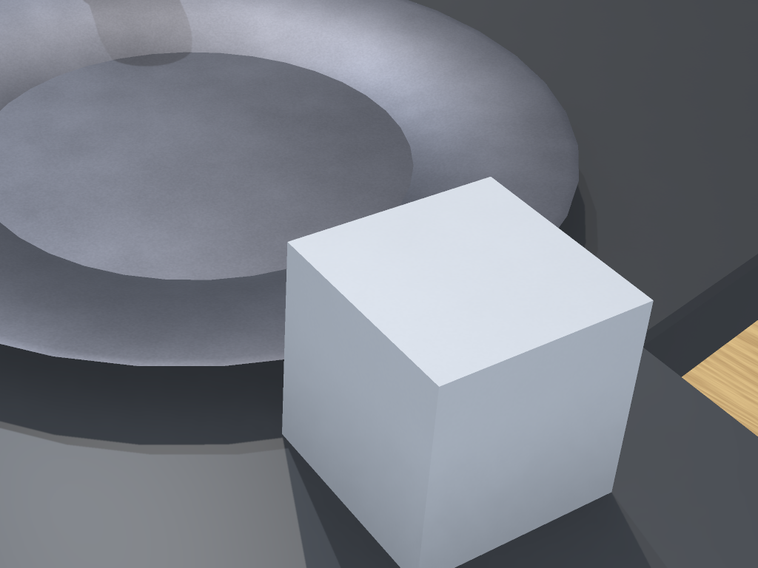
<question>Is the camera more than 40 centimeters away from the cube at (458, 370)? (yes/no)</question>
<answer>No</answer>
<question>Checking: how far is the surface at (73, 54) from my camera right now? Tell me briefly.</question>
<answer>The depth is 48.4 centimeters.</answer>
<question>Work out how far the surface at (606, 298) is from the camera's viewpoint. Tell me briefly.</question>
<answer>About 30.3 centimeters.</answer>
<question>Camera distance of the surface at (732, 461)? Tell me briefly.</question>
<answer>Close to 34.8 centimeters.</answer>
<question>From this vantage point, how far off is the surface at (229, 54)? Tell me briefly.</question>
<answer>It's about 49.6 centimeters away.</answer>
